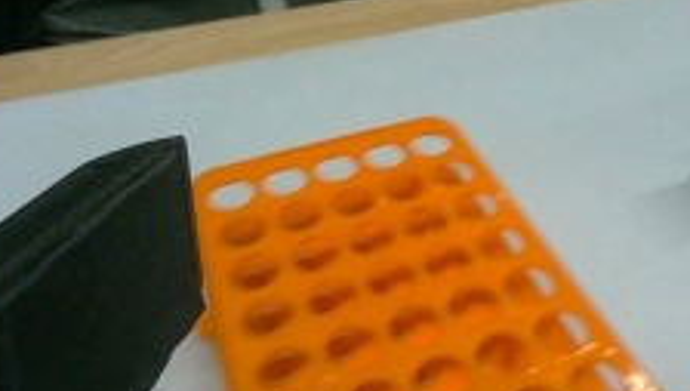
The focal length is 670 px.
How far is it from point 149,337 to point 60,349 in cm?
1.4

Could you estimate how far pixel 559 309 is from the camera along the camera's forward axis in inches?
9.15

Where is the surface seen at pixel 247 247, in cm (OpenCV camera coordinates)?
(-3.5, 1.9, 26.6)

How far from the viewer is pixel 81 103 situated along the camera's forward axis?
43.1 centimetres

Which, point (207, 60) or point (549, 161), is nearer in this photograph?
point (549, 161)

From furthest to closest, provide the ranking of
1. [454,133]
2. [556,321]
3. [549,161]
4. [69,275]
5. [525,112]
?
[525,112]
[549,161]
[454,133]
[556,321]
[69,275]

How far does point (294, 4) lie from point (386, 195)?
64.35 inches

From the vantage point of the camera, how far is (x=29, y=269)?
0.07 m

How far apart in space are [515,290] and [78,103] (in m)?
0.30

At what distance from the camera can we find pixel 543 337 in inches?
8.93

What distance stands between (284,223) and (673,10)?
37.3cm

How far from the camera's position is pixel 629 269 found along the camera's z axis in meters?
0.30

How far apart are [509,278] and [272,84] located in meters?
0.24

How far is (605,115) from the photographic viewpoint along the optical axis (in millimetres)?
388

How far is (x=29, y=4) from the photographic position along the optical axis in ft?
5.63

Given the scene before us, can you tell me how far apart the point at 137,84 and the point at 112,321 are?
389 millimetres

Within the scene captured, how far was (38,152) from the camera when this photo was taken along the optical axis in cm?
39.9

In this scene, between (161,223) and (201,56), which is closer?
(161,223)

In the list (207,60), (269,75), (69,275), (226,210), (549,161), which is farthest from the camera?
(207,60)

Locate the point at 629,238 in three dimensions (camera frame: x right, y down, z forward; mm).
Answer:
(140, 22, 316)

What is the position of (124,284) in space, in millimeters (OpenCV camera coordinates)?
(-23, 9, 79)

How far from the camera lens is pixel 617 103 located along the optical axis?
0.40 m

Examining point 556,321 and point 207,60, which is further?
point 207,60
